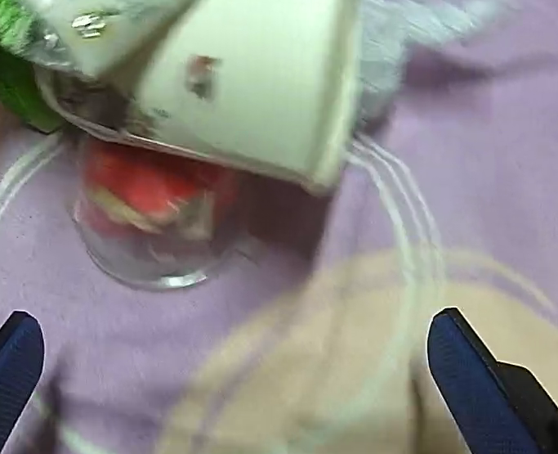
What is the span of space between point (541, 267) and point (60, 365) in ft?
0.519

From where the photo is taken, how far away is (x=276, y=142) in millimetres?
107

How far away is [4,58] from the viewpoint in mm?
132

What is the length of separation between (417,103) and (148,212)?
11.8cm

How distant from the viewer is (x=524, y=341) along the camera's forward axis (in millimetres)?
147

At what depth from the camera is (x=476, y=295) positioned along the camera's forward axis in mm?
153

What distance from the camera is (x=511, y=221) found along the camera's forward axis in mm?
168

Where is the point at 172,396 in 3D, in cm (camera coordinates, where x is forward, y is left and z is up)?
(13.1, 2.8, -4.7)

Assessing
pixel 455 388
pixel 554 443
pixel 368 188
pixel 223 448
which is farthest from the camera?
pixel 368 188

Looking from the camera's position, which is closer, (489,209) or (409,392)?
(409,392)

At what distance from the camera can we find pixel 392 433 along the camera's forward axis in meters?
0.130

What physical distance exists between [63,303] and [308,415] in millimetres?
78

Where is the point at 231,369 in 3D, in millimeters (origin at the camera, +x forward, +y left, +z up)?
(136, 13, -40)

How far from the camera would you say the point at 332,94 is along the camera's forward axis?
108 millimetres

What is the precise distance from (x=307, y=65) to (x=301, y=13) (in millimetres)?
13

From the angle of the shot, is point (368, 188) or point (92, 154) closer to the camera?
point (92, 154)

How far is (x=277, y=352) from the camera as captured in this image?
0.140 metres

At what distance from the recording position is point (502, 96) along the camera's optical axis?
0.649ft

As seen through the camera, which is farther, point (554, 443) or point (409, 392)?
point (409, 392)

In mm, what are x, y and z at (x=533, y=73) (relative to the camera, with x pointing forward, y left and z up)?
(208, -121, 69)

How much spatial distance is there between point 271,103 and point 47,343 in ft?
0.308

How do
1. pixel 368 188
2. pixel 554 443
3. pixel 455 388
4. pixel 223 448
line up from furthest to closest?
pixel 368 188 → pixel 223 448 → pixel 455 388 → pixel 554 443

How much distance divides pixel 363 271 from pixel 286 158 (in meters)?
0.060
